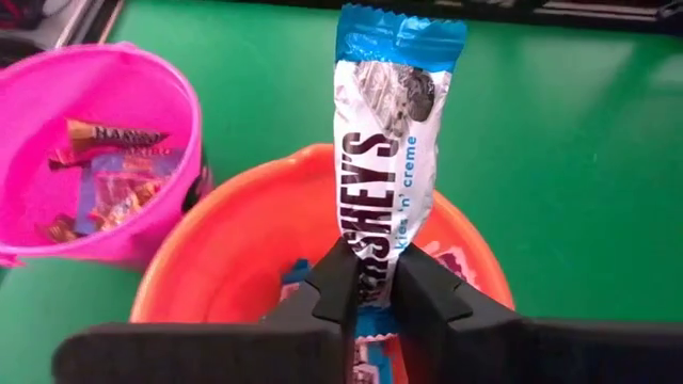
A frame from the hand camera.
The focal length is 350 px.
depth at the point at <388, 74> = 7.8 centimeters
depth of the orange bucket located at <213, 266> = 18.1 centimeters
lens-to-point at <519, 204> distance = 32.8 centimeters
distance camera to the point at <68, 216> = 25.3 centimeters
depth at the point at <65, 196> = 26.8 centimeters
